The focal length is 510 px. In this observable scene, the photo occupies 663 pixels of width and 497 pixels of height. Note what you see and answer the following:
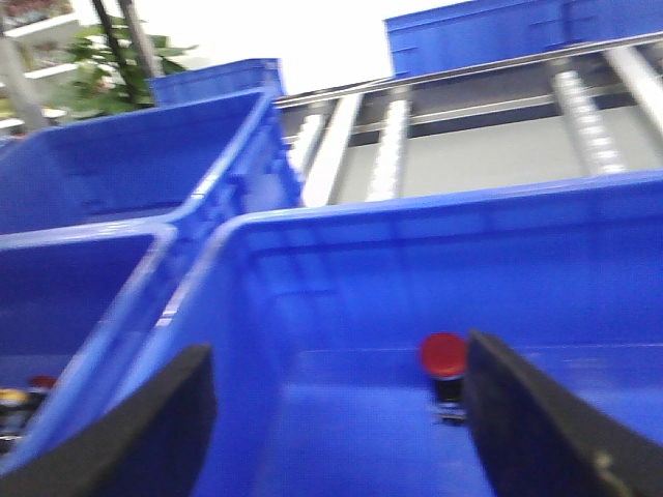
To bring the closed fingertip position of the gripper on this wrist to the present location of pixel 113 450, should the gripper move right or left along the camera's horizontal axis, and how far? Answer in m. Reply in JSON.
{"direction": "left", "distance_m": 0.033}

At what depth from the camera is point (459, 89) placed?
989 millimetres

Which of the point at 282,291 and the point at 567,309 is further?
the point at 282,291

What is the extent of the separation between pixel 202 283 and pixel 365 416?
0.180 metres

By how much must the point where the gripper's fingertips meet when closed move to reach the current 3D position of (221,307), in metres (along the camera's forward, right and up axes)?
(0.274, -0.085, -0.022)

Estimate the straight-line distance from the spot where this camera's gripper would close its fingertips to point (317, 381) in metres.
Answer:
0.371

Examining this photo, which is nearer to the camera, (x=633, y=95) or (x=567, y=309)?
(x=567, y=309)

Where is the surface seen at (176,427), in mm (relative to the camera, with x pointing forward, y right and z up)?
(91, -27, -34)

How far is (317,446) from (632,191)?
30.3cm

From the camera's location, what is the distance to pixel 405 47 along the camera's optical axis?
1338mm

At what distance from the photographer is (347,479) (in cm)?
39.2

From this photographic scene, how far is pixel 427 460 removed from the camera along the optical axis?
0.389 meters

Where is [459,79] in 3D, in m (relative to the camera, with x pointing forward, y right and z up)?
(0.981, 0.251, 0.301)

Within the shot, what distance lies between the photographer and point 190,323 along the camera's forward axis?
13.77 inches

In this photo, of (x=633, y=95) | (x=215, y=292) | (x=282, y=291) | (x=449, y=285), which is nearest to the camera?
(x=215, y=292)

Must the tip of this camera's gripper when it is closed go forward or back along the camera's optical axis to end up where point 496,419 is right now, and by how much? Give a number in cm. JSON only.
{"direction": "back", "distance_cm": 2.0}

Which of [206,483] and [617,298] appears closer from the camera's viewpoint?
[206,483]

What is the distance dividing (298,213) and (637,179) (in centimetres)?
23.8

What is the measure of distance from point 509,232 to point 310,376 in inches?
8.94

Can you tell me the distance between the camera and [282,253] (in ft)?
1.419

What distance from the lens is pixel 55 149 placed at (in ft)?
2.706

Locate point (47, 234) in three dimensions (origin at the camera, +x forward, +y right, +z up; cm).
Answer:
(49.5, -27.1, 0.2)

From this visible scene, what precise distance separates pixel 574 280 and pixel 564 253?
28 mm

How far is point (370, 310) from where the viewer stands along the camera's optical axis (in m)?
0.454

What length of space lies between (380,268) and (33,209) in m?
0.626

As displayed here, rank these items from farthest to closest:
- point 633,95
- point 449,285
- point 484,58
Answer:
1. point 484,58
2. point 633,95
3. point 449,285

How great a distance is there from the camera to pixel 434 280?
0.417m
